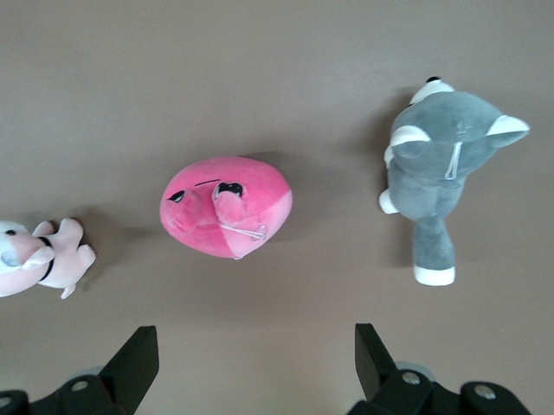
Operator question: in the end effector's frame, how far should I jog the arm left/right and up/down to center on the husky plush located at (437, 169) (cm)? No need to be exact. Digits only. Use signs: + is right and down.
20, -8

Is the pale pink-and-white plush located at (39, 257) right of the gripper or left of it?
left

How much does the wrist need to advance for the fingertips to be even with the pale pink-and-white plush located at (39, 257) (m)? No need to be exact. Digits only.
0.30

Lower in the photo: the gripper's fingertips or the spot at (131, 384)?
the spot at (131, 384)

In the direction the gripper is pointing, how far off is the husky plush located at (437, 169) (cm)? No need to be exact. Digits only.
23

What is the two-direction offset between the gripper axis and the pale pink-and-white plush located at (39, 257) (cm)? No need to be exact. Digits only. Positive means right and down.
-32, 4

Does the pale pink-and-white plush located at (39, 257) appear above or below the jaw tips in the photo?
above

